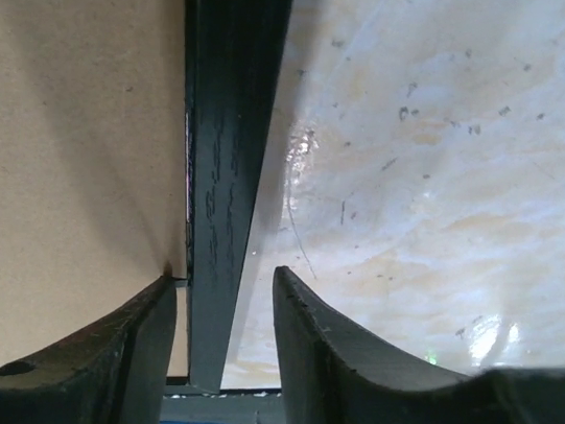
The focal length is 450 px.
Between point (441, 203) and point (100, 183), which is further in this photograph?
point (441, 203)

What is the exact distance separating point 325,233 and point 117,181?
0.068 meters

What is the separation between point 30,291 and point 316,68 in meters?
0.130

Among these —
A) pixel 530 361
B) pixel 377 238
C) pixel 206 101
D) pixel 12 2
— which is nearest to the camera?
pixel 12 2

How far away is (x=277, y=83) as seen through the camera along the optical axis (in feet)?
0.306

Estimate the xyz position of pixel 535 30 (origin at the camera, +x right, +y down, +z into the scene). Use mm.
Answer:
(50, -36, 96)

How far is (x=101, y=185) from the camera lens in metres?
0.114

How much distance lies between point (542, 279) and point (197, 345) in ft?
0.472

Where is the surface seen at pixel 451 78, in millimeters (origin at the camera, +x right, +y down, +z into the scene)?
(37, -29, 103)

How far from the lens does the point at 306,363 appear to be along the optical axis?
82 mm

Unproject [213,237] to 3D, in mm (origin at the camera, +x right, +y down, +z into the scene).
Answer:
(-20, 7, 131)

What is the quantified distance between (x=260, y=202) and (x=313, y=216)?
0.061 feet

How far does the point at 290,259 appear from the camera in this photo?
0.524ft

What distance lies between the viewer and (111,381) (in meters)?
0.069

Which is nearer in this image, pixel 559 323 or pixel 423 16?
pixel 423 16

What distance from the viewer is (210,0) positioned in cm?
7.6

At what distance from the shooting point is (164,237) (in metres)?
0.137

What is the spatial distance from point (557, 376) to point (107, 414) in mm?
60

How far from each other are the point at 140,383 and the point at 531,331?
223 mm

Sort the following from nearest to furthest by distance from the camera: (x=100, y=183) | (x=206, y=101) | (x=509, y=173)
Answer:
(x=206, y=101) < (x=100, y=183) < (x=509, y=173)

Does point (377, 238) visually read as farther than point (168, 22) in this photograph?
Yes

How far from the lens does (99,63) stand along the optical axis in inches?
3.38

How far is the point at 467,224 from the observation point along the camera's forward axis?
0.504ft
